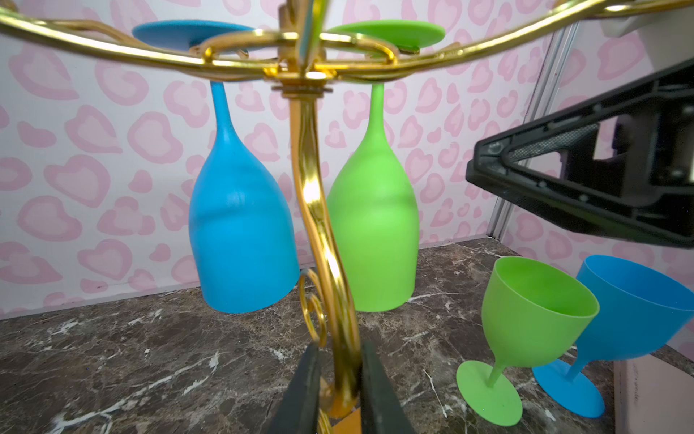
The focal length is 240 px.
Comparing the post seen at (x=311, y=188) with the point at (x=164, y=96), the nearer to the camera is the post seen at (x=311, y=188).
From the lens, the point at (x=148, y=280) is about 453 millimetres away.
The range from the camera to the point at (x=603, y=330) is 258 millimetres.
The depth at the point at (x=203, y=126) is 393 millimetres.
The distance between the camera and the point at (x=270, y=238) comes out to 178 millimetres.
